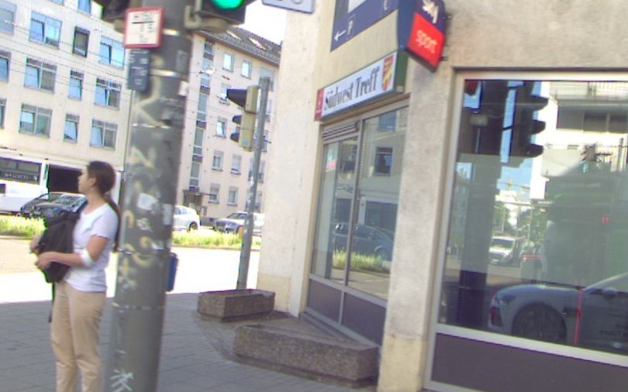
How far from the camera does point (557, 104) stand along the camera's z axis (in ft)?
20.8

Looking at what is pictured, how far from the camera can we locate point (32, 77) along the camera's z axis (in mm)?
49504

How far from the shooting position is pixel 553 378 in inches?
221

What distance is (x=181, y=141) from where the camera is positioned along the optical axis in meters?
4.04

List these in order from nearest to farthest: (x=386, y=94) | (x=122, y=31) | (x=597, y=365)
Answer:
(x=122, y=31) → (x=597, y=365) → (x=386, y=94)

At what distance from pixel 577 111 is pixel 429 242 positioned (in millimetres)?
1506

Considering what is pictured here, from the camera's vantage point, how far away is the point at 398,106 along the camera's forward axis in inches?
313

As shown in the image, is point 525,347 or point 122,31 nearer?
point 122,31

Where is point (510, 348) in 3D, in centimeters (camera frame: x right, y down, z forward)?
(151, 113, 581)

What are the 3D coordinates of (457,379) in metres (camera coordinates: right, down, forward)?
(1.14, 1.41, 6.02)

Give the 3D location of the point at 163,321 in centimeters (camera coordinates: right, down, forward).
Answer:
(-78, 63, 398)

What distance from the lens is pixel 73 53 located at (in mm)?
51598

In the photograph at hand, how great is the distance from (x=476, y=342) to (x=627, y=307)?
3.83 feet

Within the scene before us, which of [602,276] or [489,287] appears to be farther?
[489,287]

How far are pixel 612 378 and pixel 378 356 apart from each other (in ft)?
6.42

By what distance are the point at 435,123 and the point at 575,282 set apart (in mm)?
1625

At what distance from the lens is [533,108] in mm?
6465

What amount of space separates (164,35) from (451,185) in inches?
119

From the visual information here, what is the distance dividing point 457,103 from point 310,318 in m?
4.91

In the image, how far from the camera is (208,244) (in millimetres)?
27538

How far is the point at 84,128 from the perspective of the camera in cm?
5279

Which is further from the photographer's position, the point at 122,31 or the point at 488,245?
the point at 488,245

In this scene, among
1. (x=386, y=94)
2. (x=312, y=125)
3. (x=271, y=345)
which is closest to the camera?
(x=271, y=345)
